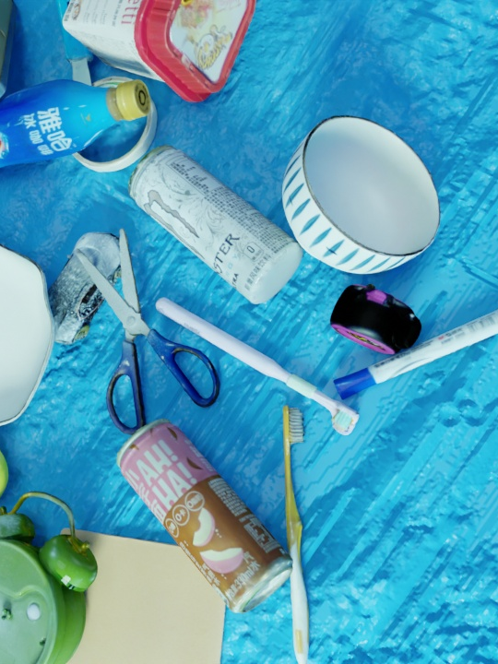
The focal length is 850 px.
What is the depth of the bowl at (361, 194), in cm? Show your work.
Endpoints: (282, 194), (438, 195)
Actual span ≈ 11.5 cm
Span in the image = sqrt((438 - 282)^2 + (195 - 194)^2) = 156 px
Depth = focal length * actual span / span in the image = 850 * 11.5 / 156 = 62.7 cm
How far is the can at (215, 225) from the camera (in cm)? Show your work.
Endpoints: (142, 159), (287, 282)
Actual span ≈ 15.2 cm
Span in the image = sqrt((287 - 142)^2 + (282 - 159)^2) = 190 px
Depth = focal length * actual span / span in the image = 850 * 15.2 / 190 = 68.0 cm
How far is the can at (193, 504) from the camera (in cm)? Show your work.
Endpoints: (136, 431), (269, 594)
Actual span ≈ 15.7 cm
Span in the image = sqrt((269 - 136)^2 + (594 - 431)^2) = 210 px
Depth = focal length * actual span / span in the image = 850 * 15.7 / 210 = 63.5 cm
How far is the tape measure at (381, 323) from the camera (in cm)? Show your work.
Endpoints: (337, 300), (416, 341)
Actual span ≈ 6.4 cm
Span in the image = sqrt((416 - 337)^2 + (341 - 300)^2) = 89 px
Depth = focal length * actual span / span in the image = 850 * 6.4 / 89 = 61.1 cm
